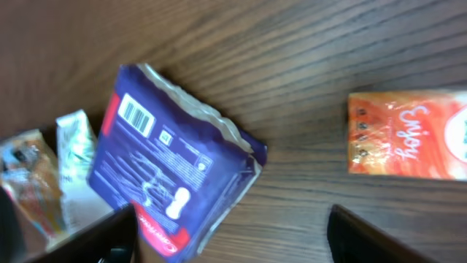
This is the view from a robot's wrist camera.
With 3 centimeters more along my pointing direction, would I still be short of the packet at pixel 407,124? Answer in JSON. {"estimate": true}
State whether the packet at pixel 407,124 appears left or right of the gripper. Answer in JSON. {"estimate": "right"}
